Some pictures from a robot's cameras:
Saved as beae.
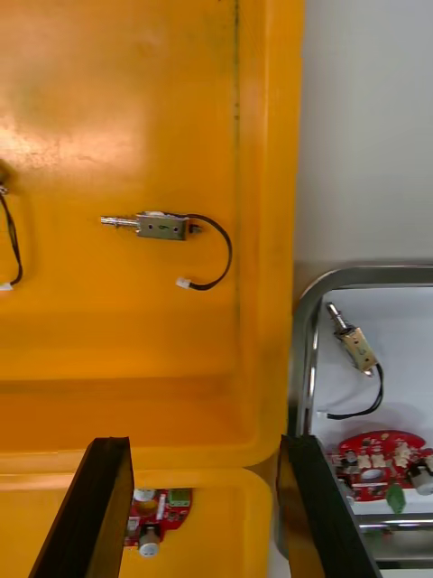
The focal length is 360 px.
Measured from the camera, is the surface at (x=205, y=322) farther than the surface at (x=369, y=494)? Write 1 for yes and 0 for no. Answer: 0
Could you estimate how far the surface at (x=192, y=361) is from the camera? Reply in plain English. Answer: Looks like 10.1 inches.
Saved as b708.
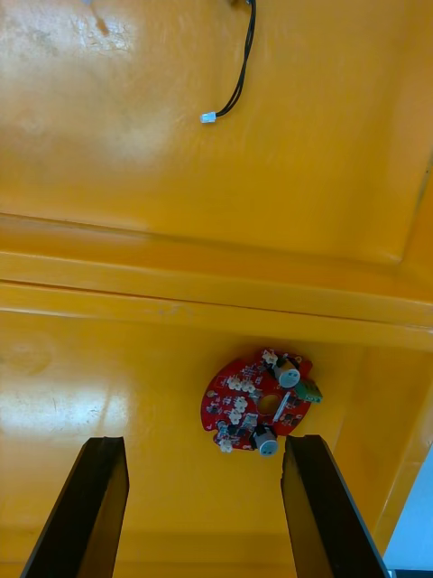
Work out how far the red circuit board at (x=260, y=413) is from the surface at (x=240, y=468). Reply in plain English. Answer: They're about 2.5 inches apart.
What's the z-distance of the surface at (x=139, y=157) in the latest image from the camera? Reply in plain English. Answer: Depth: 8.6 inches.
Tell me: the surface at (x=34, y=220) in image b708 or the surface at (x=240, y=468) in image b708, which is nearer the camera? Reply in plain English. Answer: Should be the surface at (x=34, y=220) in image b708.
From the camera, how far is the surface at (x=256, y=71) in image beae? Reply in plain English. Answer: 5.9 inches.
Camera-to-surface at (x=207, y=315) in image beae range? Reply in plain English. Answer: It's roughly 9.7 inches from the lens.
